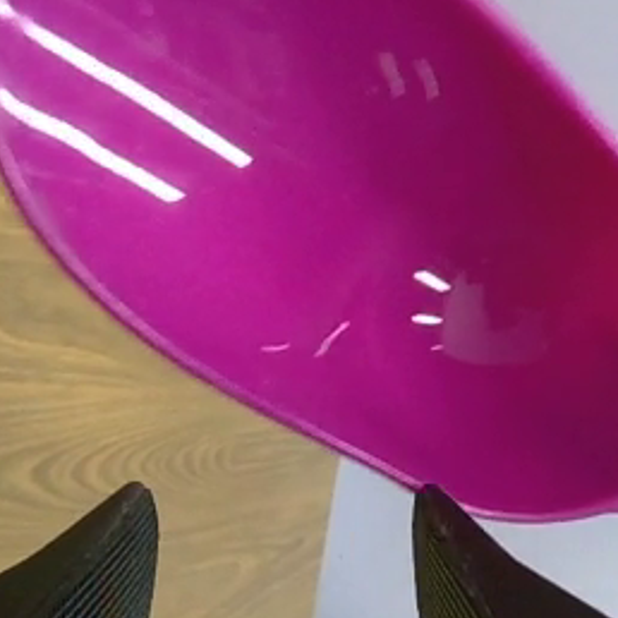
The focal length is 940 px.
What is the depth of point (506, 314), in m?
0.15
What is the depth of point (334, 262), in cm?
13.5
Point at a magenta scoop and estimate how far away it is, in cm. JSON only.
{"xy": [293, 152], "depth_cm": 12.3}
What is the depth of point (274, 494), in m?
0.65
